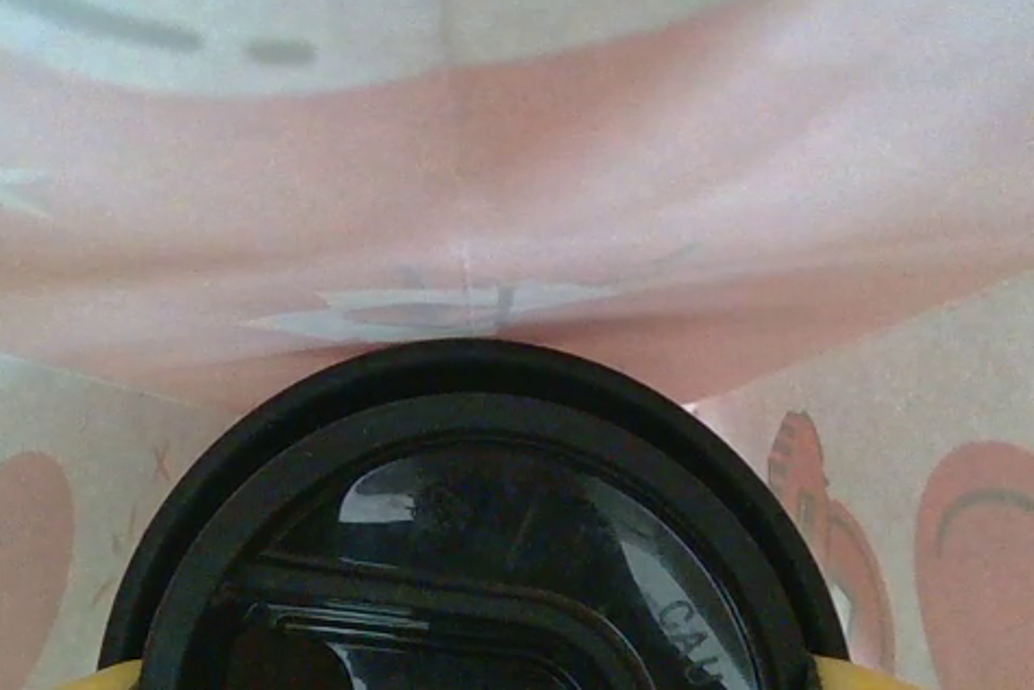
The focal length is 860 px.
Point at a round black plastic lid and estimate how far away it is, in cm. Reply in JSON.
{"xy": [479, 643], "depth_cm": 8.7}
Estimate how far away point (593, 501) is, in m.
0.091
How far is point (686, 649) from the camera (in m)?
0.088
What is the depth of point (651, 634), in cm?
8.8
